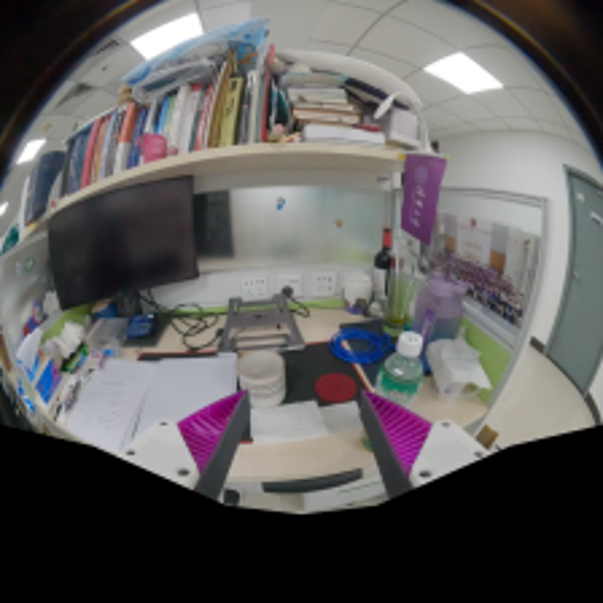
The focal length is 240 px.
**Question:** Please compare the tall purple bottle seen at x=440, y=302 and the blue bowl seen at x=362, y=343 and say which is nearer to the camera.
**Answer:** The tall purple bottle.

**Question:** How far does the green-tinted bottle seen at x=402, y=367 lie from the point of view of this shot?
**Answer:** 9.6 inches.

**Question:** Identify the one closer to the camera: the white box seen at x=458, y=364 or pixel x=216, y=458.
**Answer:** Pixel x=216, y=458.

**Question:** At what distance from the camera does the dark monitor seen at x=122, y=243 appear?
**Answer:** 20.3 inches.

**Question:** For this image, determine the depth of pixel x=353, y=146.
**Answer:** 16.7 inches.

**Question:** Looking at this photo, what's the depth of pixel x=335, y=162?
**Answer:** 21.5 inches.

